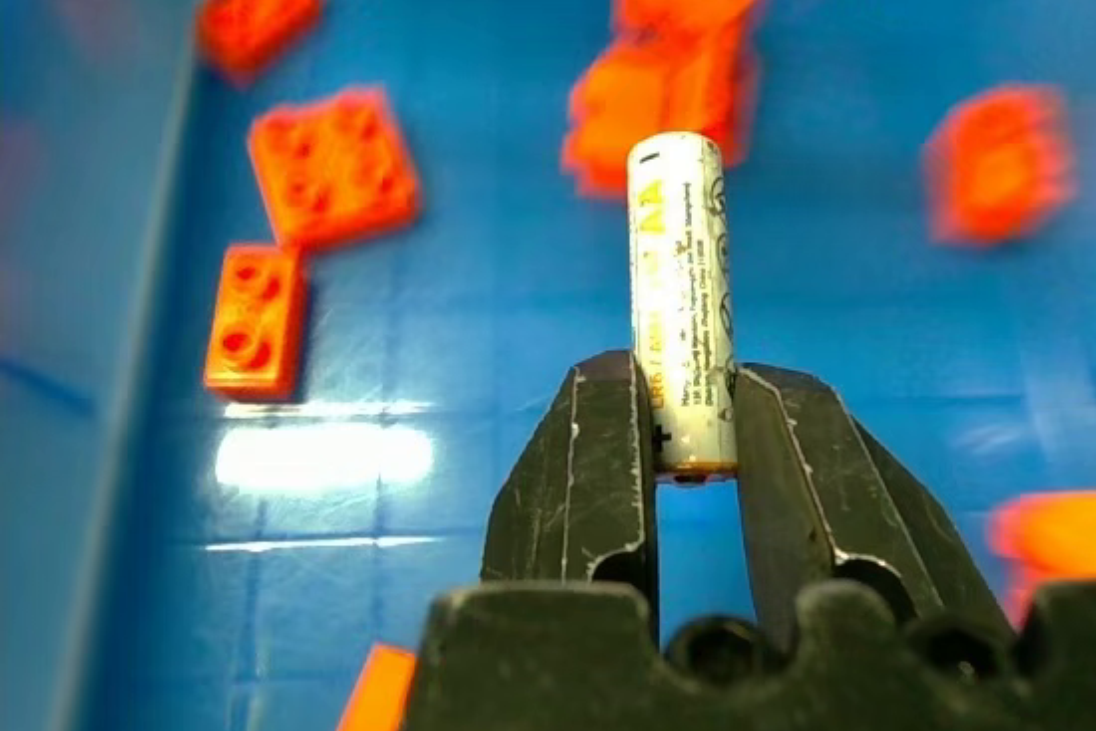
approx. length of the orange block at pixel (254,347): 33 millimetres
